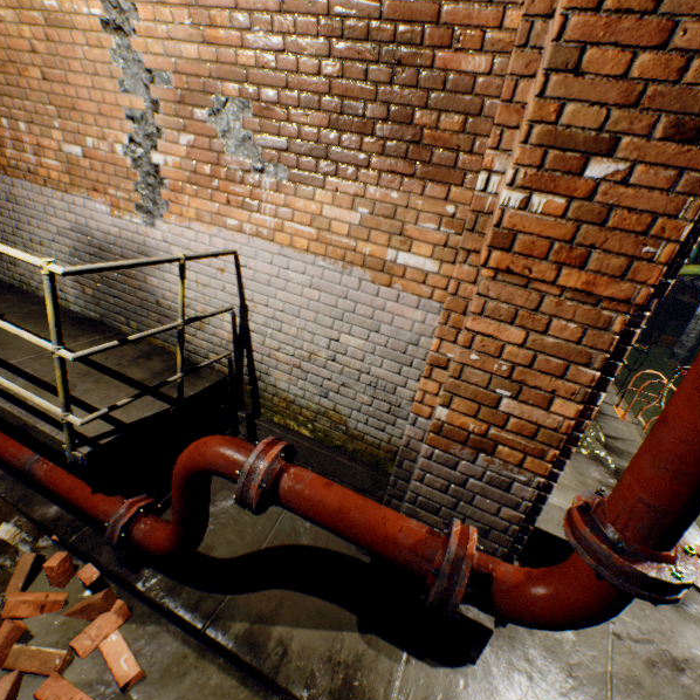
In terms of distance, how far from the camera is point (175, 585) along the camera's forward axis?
104 inches

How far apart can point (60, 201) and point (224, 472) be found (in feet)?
11.9

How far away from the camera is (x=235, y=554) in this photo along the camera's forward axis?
2902mm

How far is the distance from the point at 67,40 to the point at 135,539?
3.81 metres

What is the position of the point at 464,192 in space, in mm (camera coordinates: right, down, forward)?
(703, -970, 2306)

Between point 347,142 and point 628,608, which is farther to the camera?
point 628,608

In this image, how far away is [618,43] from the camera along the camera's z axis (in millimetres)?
1209

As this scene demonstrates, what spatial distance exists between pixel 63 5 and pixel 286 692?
4928 millimetres

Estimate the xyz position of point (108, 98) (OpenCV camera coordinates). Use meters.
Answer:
(-1.99, -2.06, 3.07)

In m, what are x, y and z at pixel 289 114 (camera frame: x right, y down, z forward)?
(-0.41, -1.59, 2.52)

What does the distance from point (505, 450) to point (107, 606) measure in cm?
273

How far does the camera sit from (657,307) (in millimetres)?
15885

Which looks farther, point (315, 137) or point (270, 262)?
point (270, 262)

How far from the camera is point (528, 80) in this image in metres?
1.59

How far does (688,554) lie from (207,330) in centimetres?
352

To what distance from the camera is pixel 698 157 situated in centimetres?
131

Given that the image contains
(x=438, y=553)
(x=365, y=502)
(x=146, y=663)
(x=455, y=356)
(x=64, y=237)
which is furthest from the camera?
(x=64, y=237)

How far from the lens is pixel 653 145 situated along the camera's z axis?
1.34 meters

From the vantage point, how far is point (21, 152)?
12.4 ft

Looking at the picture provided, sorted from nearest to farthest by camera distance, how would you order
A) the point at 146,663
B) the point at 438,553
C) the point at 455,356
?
the point at 438,553 → the point at 455,356 → the point at 146,663

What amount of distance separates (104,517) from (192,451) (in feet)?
3.97

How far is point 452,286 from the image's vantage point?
2.18 metres
